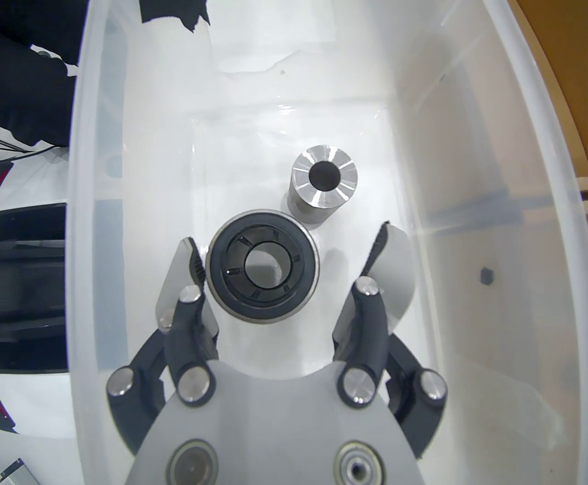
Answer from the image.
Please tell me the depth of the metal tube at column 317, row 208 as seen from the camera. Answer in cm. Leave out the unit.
12

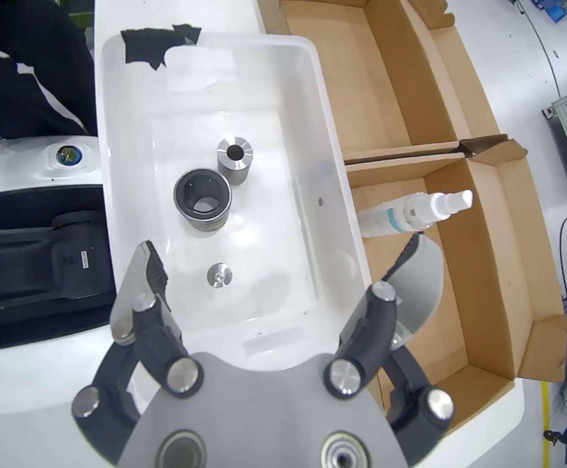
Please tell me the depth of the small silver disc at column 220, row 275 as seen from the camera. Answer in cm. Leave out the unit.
26

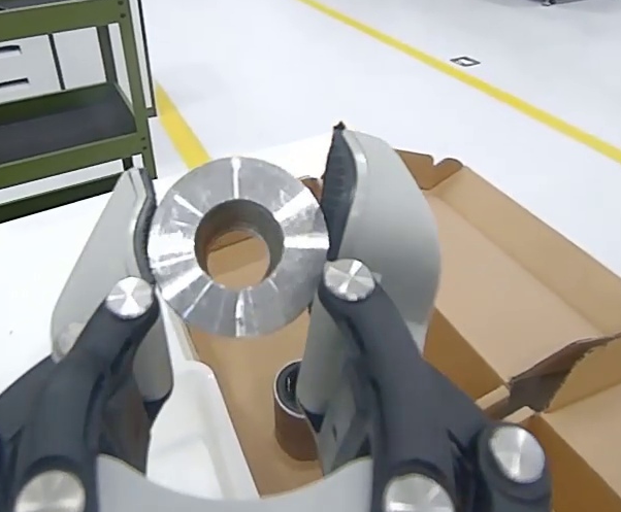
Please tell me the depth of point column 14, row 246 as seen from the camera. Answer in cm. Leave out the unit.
61

